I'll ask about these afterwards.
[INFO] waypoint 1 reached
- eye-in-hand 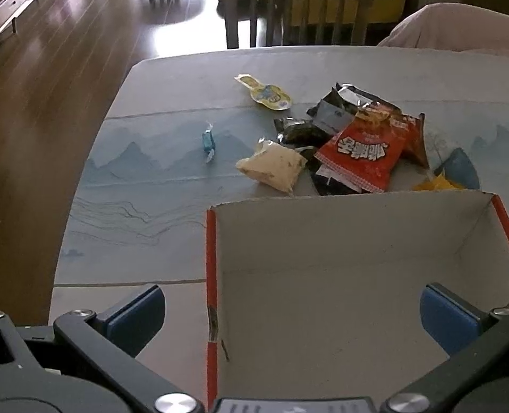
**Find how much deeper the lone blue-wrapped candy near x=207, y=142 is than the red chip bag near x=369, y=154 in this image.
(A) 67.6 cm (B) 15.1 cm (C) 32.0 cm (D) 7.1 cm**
D

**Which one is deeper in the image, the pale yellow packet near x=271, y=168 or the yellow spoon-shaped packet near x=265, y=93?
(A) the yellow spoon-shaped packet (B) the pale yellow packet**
A

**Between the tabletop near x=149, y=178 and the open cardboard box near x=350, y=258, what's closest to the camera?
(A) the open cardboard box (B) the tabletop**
A

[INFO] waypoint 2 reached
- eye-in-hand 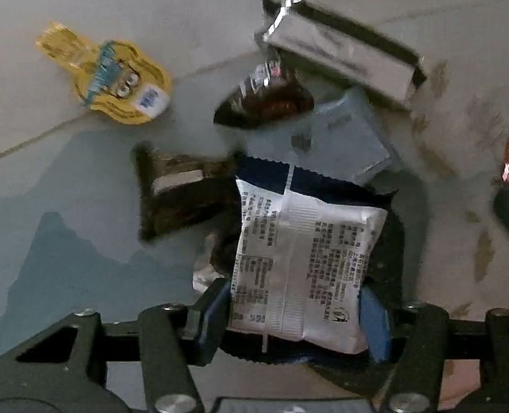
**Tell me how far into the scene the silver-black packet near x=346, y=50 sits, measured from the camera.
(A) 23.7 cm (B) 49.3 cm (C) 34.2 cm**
A

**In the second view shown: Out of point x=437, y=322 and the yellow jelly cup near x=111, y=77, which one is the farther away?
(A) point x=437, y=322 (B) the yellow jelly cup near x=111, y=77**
B

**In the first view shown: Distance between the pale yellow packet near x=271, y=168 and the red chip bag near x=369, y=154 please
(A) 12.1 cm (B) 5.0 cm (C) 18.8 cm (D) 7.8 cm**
A

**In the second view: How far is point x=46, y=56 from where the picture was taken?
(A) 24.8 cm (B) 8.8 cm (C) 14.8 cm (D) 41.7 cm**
A

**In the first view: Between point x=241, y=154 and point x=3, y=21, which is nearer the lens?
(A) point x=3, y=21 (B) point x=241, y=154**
B

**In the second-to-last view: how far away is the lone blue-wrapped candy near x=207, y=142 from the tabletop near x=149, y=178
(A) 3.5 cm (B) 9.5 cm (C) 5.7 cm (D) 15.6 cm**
B

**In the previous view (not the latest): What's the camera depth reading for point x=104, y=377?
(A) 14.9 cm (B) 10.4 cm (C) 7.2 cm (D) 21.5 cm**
C

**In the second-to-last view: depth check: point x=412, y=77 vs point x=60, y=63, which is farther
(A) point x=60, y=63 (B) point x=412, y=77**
A

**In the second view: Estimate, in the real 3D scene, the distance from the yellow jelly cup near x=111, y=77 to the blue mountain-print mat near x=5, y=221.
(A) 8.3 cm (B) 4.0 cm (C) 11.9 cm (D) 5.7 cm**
C

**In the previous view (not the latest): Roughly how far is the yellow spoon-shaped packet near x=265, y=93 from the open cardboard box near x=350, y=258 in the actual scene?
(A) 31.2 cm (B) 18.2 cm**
A

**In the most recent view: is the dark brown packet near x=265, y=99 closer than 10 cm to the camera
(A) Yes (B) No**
B

